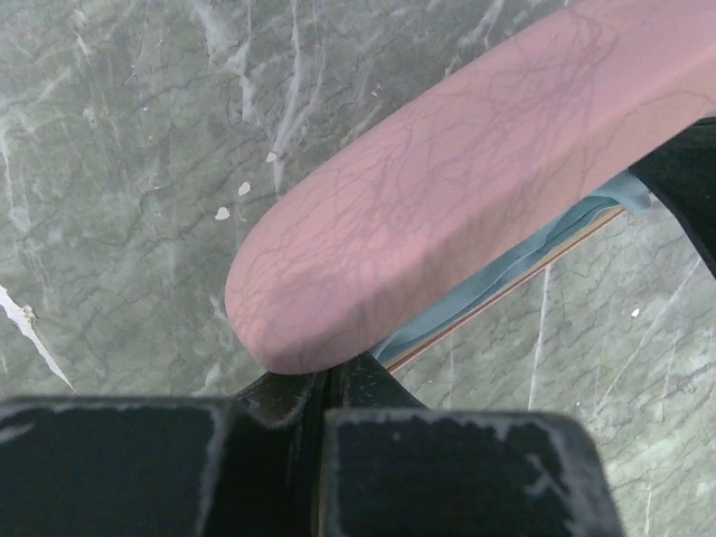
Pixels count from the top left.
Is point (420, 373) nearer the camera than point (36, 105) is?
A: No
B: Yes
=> A: No
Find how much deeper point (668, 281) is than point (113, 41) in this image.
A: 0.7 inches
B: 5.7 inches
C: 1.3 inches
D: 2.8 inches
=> D: 2.8 inches
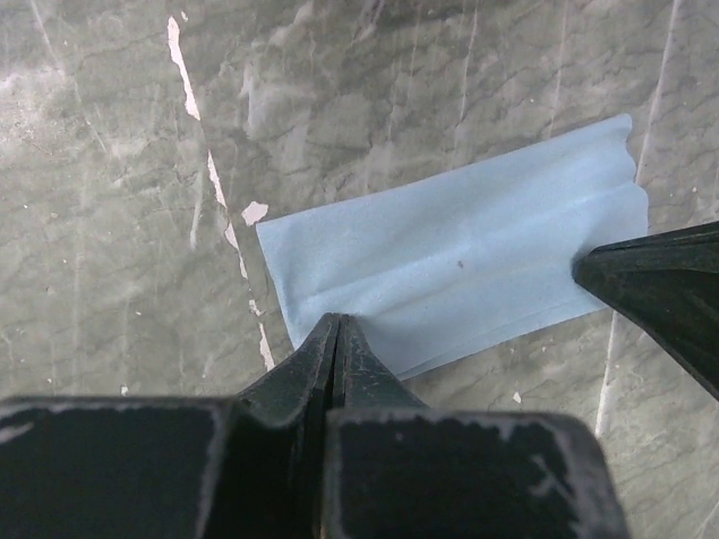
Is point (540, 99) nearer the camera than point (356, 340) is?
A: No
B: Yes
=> A: No
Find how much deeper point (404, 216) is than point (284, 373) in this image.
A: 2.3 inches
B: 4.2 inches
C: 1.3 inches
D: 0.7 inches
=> A: 2.3 inches
